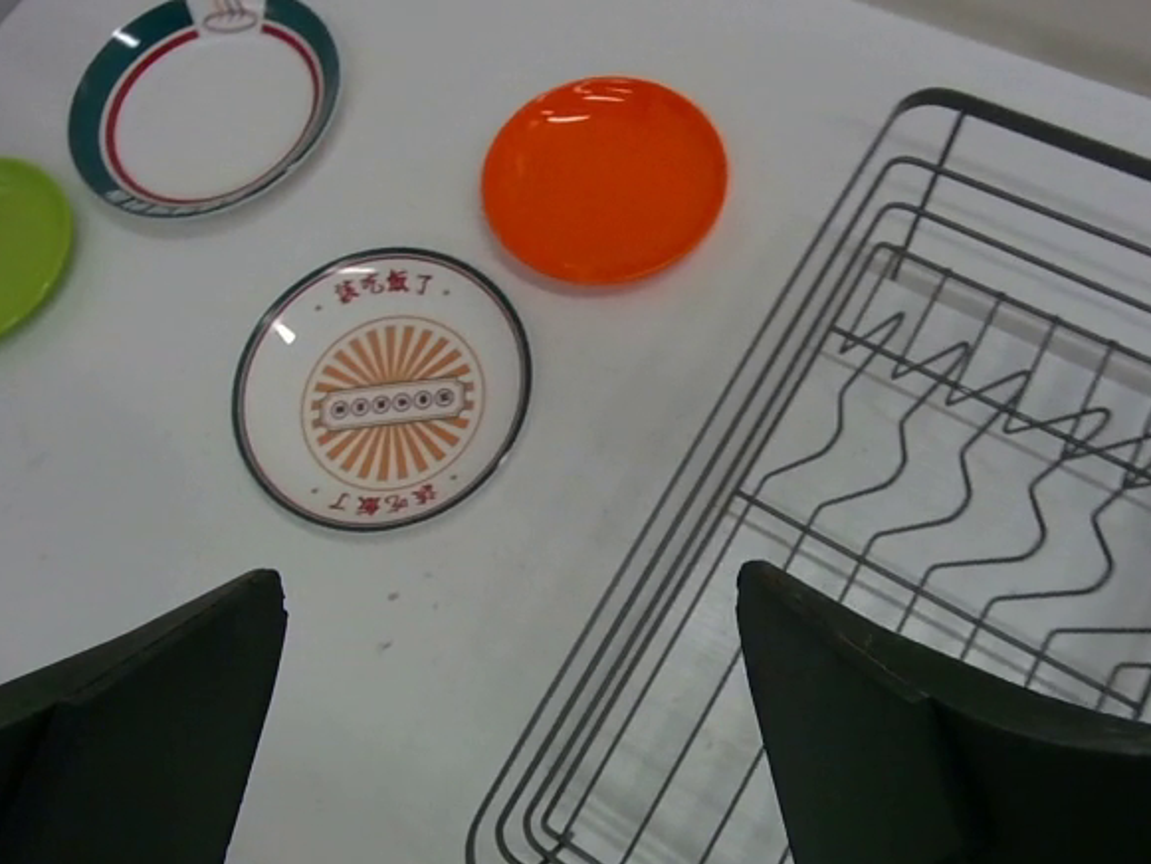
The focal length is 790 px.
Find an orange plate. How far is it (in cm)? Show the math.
Pixel: (605, 173)
Edge pixels: (488, 219), (719, 142)
Size in pixels = √((719 - 488)² + (219 - 142)²) = 243 px
True size ≈ 15.0 cm
Depth = focal length · true size / size in pixels = 790 · 15.0 / 243 = 48.8 cm
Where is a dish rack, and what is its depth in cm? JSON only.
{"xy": [936, 431], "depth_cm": 42.3}
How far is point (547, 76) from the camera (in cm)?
52.5
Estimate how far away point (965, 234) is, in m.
0.454
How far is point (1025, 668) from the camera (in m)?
0.382
